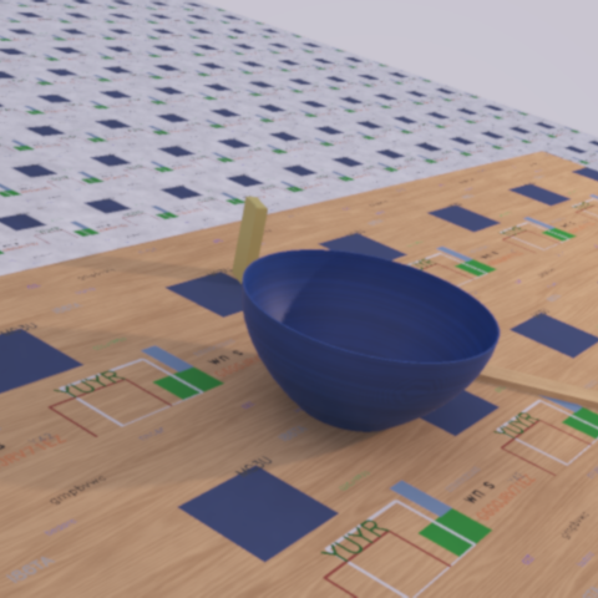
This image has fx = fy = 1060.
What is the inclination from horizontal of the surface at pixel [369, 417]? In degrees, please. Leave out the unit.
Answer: 49
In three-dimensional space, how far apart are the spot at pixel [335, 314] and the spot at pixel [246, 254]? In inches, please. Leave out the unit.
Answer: 5.2
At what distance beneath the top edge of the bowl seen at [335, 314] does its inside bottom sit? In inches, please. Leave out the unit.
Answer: 3.0
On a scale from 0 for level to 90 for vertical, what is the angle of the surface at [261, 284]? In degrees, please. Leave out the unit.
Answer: 73
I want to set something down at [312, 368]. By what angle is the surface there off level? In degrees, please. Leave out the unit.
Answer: 72
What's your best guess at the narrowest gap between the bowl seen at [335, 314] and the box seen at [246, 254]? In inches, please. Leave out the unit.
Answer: 4.2
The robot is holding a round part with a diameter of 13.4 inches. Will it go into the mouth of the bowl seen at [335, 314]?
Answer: No.
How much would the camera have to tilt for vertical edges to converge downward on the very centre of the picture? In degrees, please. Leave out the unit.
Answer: 67
